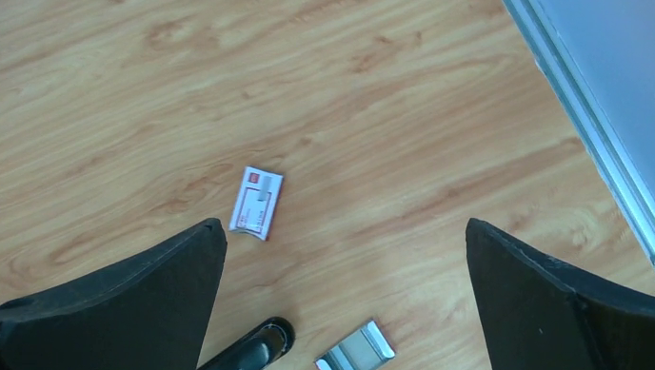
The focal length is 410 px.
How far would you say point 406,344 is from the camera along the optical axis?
1.274ft

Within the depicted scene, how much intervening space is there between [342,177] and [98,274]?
334 mm

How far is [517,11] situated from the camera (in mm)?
448

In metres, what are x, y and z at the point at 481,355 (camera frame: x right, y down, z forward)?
(0.146, 0.162, 0.381)

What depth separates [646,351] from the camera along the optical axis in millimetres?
58

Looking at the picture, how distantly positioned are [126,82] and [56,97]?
0.079 m

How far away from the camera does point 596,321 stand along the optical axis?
7.0 cm

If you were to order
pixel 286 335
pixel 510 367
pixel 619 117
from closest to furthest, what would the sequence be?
pixel 510 367
pixel 286 335
pixel 619 117

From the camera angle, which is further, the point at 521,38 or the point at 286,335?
the point at 521,38

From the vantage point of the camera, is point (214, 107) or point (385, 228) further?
point (214, 107)

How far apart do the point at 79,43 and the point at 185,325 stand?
47.3cm

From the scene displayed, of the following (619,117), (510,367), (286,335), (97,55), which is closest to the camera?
(510,367)

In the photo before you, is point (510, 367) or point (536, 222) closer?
point (510, 367)

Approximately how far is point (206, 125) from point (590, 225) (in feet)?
1.342

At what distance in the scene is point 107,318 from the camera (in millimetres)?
80

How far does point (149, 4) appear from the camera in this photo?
1.553 ft

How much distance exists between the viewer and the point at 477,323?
386 millimetres

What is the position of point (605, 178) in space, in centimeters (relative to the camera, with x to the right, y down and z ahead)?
(29.2, -0.7, 41.4)

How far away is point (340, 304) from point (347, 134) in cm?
17.3

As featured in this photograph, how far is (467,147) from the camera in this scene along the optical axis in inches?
16.42

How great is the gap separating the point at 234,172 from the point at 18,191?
0.233m

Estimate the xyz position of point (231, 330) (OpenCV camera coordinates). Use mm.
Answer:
(-93, 142, 404)

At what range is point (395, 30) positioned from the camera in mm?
446
